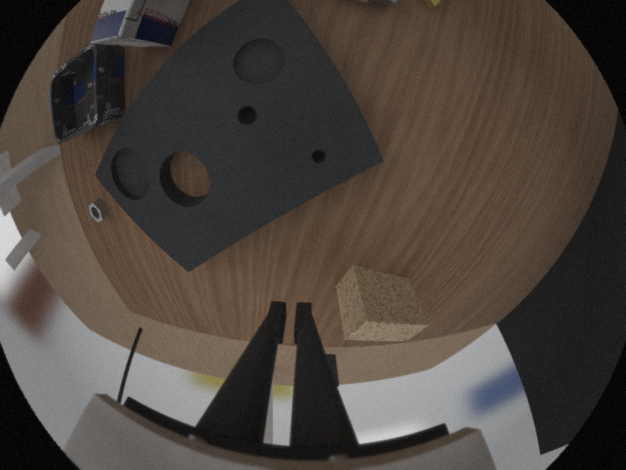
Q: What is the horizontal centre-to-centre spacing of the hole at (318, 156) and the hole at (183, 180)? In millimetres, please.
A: 82
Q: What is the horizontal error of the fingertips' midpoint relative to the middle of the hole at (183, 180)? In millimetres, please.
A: 87
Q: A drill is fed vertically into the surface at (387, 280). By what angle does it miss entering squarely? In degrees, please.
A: 90
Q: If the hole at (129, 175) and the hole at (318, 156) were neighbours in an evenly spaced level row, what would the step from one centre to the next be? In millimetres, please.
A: 128
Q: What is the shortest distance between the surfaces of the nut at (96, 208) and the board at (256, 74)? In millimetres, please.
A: 34
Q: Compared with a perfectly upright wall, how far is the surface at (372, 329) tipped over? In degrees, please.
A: 90
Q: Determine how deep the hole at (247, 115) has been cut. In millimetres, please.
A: 12
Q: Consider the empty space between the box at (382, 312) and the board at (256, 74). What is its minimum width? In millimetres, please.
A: 80
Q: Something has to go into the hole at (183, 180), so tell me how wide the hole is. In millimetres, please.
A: 37
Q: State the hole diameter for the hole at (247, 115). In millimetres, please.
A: 10
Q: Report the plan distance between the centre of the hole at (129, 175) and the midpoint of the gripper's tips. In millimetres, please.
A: 131
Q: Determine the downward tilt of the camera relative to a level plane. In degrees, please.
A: 52
